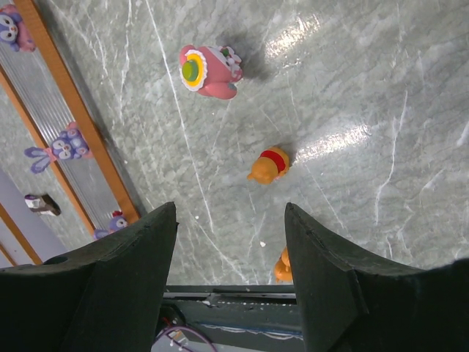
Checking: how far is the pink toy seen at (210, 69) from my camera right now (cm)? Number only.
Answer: 23.3
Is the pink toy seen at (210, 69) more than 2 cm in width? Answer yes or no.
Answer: Yes.
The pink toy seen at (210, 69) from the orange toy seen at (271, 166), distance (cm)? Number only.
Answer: 10.2
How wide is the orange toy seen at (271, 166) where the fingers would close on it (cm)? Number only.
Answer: 3.0
